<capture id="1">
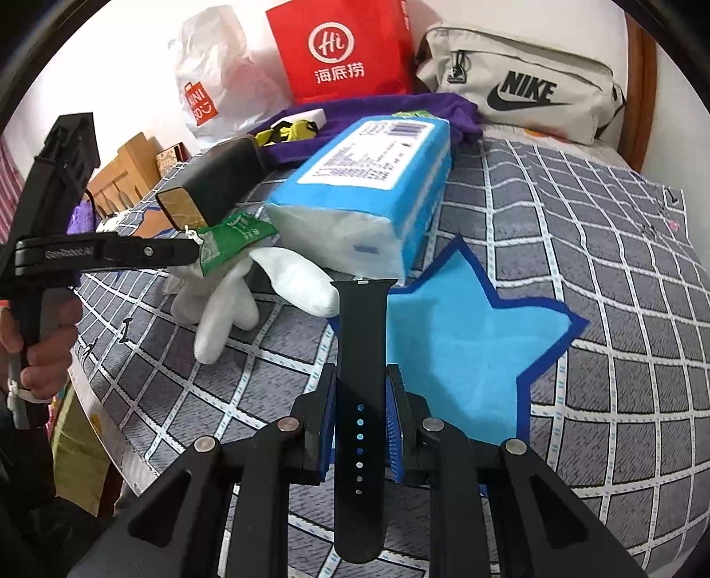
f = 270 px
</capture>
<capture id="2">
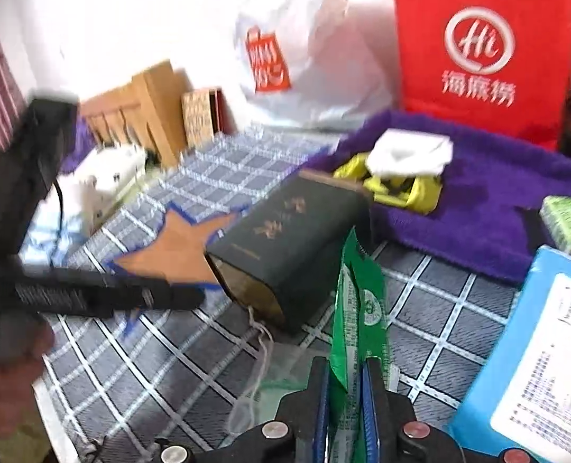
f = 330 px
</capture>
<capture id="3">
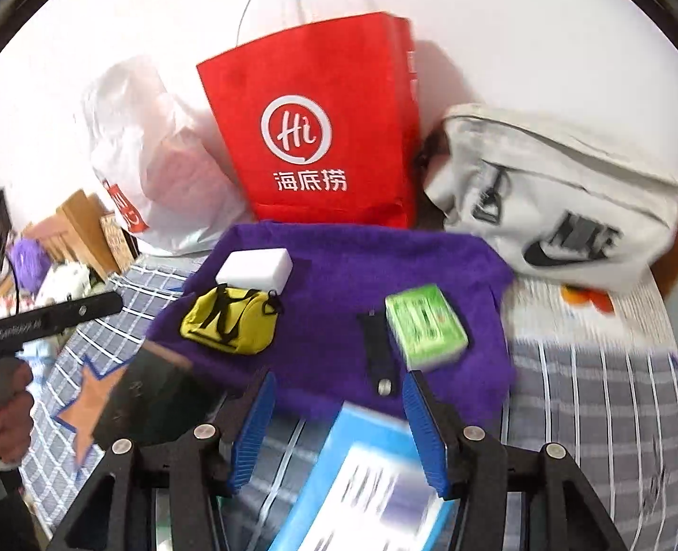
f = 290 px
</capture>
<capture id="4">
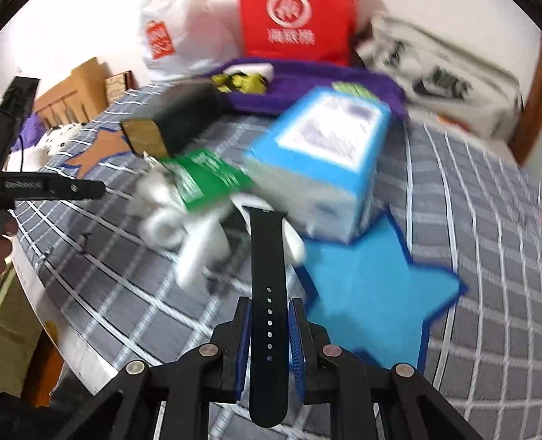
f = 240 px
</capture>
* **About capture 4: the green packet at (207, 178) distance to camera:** 18.1 cm
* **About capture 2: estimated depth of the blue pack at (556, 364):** 11.2 cm
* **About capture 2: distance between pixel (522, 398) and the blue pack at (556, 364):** 3.0 cm
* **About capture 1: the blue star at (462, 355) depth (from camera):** 12.9 cm
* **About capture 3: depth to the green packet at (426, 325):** 24.0 cm
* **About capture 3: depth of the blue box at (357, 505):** 12.4 cm
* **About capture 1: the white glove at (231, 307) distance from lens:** 14.4 cm
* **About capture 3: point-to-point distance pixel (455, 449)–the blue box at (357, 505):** 10.2 cm
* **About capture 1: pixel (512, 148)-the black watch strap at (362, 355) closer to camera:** The black watch strap at (362, 355)
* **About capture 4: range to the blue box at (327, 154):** 16.3 cm
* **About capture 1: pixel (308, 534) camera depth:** 8.8 cm
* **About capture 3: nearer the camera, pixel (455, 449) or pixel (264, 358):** Pixel (455, 449)
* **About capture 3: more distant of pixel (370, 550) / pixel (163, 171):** Pixel (163, 171)
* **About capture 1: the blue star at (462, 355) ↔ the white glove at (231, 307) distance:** 12.8 cm
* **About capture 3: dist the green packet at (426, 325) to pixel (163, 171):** 36.3 cm
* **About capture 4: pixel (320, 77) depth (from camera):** 40.4 cm
